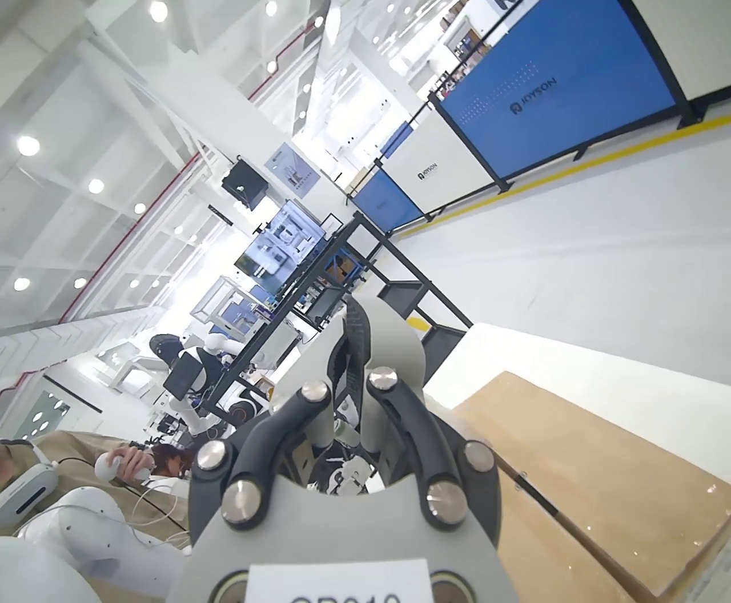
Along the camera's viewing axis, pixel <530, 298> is 5.0 ft out.
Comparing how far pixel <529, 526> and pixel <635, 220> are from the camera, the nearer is pixel <529, 526>.
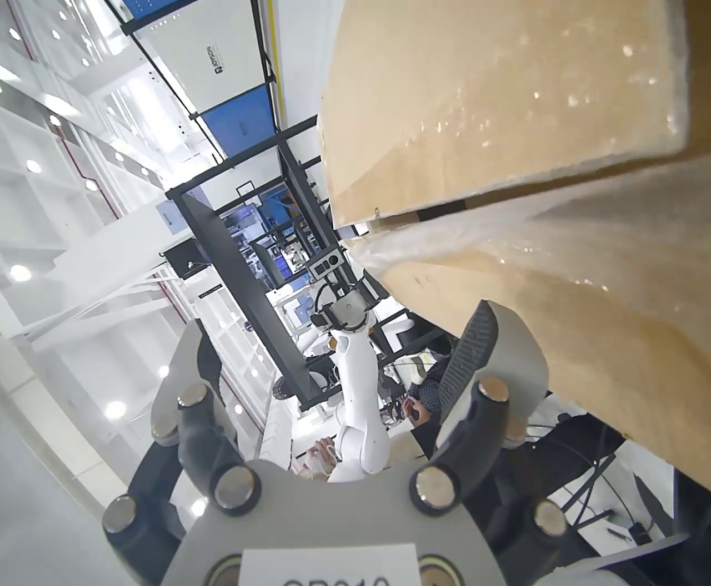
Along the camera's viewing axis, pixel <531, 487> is 0.2 ft out.
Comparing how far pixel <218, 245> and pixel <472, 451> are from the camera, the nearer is pixel <472, 451>.
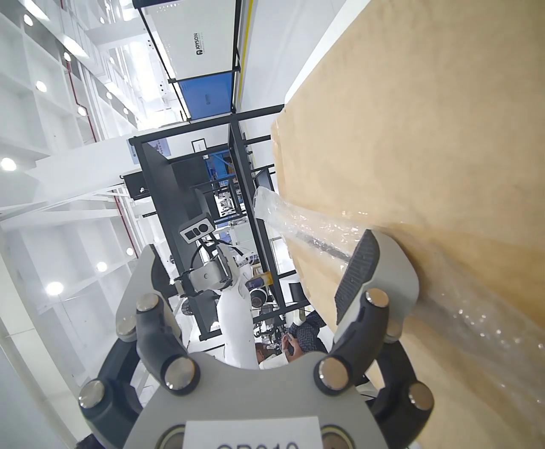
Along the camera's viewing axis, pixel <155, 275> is 0.3 ft out.
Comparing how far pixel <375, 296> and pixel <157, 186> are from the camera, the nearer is pixel <375, 296>.
